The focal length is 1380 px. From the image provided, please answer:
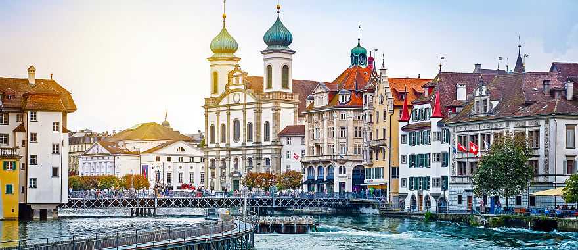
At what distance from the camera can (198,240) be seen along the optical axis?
75000mm

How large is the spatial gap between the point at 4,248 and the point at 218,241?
19.4 m

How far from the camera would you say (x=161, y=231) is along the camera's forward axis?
7188 centimetres

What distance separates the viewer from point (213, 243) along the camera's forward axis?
78.1m

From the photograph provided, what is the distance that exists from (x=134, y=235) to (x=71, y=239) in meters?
3.09

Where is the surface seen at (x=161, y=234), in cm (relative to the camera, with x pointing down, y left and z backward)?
(567, 663, -7156)

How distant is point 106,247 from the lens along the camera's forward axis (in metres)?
66.0

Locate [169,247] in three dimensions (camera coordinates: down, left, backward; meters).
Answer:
(6.28, 6.17, -71.06)

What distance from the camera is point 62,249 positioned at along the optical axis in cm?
6281

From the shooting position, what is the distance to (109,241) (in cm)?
6656

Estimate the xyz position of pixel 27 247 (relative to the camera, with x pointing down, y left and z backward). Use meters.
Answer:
(5.43, 11.57, -61.12)

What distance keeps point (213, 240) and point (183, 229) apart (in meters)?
3.00

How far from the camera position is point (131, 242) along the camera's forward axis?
6862 centimetres

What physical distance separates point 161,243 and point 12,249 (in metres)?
11.5

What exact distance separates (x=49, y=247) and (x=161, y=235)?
10330 millimetres

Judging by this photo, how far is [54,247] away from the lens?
205ft

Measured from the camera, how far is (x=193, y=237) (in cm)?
7538
